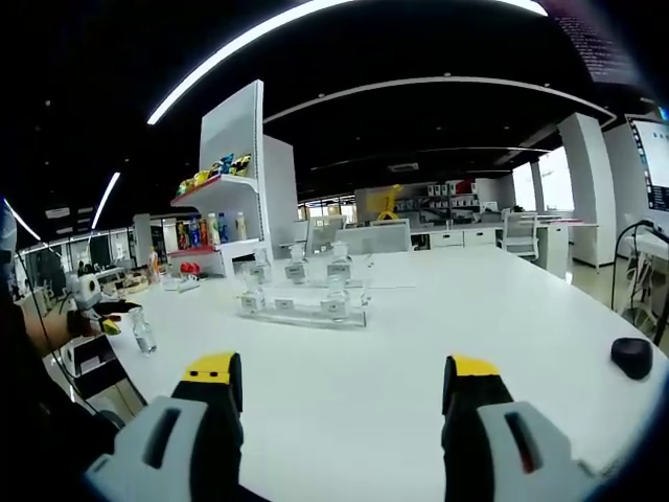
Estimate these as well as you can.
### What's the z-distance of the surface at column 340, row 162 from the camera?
About 5.193 metres.

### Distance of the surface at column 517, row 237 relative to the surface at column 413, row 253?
About 1.788 metres.

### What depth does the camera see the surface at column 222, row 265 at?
About 1.016 metres.

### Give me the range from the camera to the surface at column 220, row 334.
About 0.401 metres.

